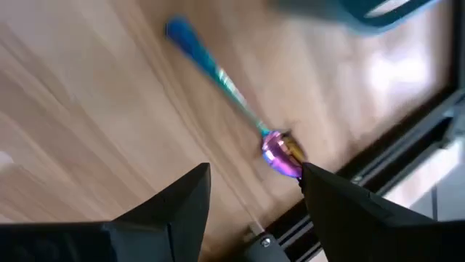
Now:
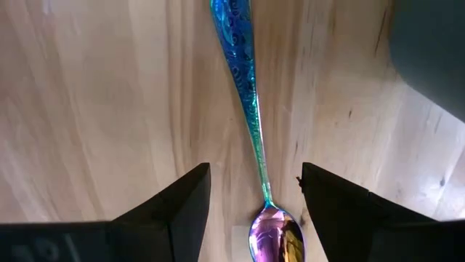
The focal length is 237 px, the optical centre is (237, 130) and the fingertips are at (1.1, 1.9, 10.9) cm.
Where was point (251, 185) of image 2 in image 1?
[250, 128]
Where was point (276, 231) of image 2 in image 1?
[279, 144]
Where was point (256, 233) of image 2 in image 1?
[268, 149]
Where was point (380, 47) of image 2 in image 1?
[267, 7]
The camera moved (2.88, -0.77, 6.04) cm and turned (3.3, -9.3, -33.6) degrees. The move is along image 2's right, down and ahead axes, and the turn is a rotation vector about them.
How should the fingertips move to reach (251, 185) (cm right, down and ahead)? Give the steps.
In image 1: (250, 128)
Lens distortion: small
Without the rotation = (250, 128) rotated by (-3.3, 9.3, 33.6) degrees = (282, 160)
Shift in x = 282 - 251 = 31 px
Pixels from centre = 282 - 237 = 45 px
Depth = (focal length * move right - pixels from centre * move ahead) / shift = (237 * 2.88 - 45 * 6.04) / 31 = (682.56 - 271.8) / 31 = 410.76 / 31 = 13.3 cm
Right of the camera = (x - centre x) * depth / focal length = (251 - 237) * 13.3 / 237 = 0.8 cm
Down from the camera = (y - centre y) * depth / focal length = (185 - 130) * 13.3 / 237 = 3.1 cm
Offset = (right, down, depth) - fingertips = (0.8, 3.1, 13.3) - (1.1, 1.9, 10.9) = (-0.3, 1.2, 2.4) cm
Between the fingers? no
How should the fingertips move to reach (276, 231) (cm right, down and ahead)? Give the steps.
In image 1: (279, 144)
Lens distortion: small
Without the rotation = (279, 144) rotated by (-3.3, 9.3, 33.6) degrees = (299, 191)
Shift in y = 191 - 231 = -40 px
Pixels from centre = 191 - 130 = 61 px
Depth = (focal length * move down - pixels from centre * move ahead) / shift = (237 * (-0.77) - 61 * 6.04) / (-40) = (-182.49 - 368.44) / (-40) = -550.93 / (-40) = 13.8 cm
Right of the camera = (x - centre x) * depth / focal length = (276 - 237) * 13.8 / 237 = 2.3 cm
Down from the camera = (y - centre y) * depth / focal length = (231 - 130) * 13.8 / 237 = 5.9 cm
Offset = (right, down, depth) - fingertips = (2.3, 5.9, 13.8) - (1.1, 1.9, 10.9) = (1.2, 4.0, 2.9) cm
Between the fingers? no
